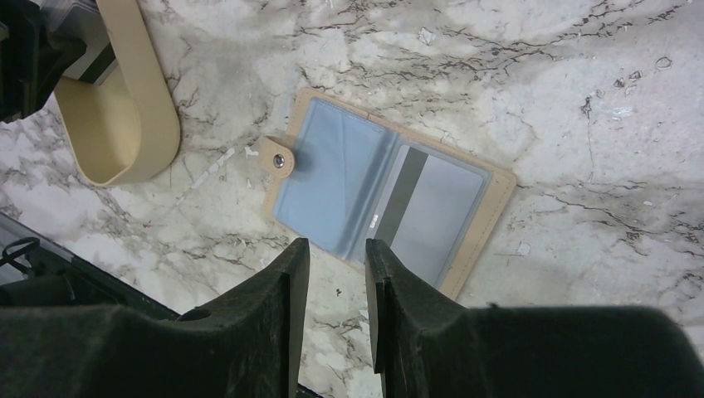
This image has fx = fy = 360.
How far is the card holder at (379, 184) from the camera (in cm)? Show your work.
True size ~ 16.3 cm
Opposite edges: (261, 146), (484, 242)
Apparent size = sqrt((484 - 261)**2 + (242 - 146)**2) = 243 px
Distance from the camera = focal length * true size / apparent size = 360 * 16.3 / 243 = 24.1 cm
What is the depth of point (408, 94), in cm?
22.9
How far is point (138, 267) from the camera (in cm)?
37.4
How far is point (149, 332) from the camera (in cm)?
3.8
